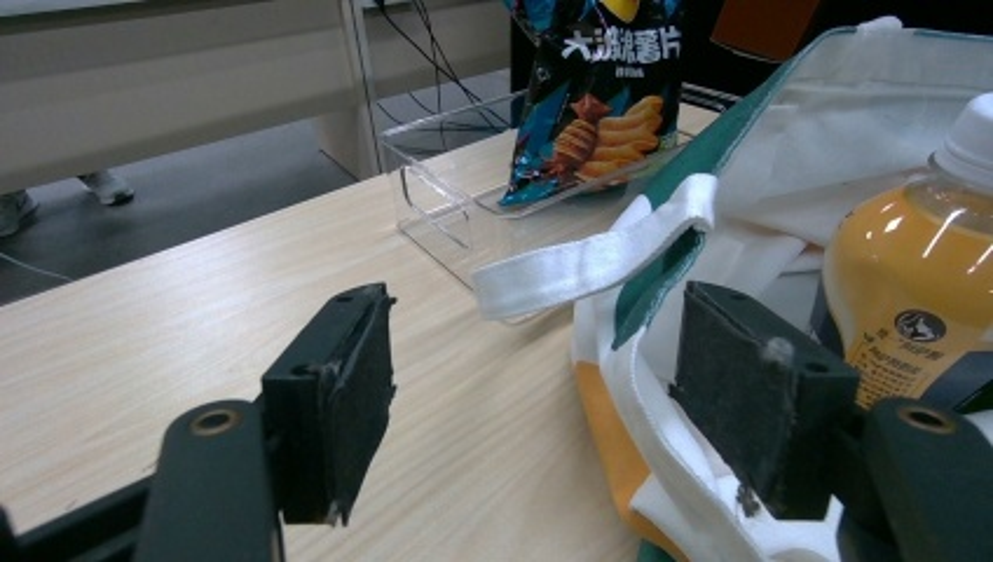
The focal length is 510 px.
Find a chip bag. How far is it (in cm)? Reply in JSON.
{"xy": [600, 104], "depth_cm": 35.9}
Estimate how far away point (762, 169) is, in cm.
29.0
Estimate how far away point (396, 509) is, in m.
0.23
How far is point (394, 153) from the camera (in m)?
0.35
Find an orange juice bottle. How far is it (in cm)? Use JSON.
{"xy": [905, 298], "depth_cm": 14.6}
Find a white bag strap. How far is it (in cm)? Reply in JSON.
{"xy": [556, 275], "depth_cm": 19.4}
